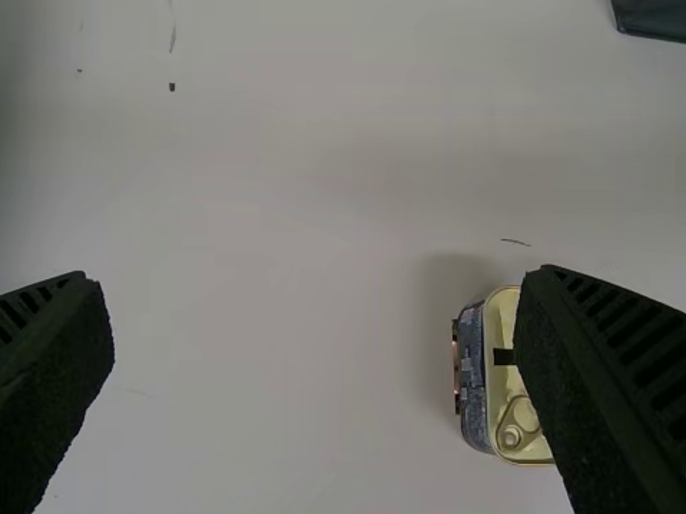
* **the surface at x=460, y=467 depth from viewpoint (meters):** 0.35
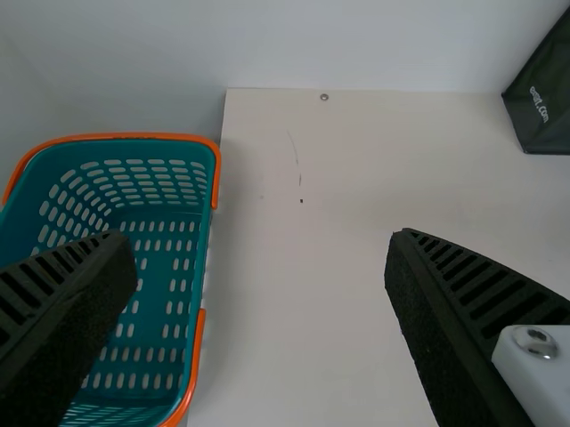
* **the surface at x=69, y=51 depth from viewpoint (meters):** 0.54
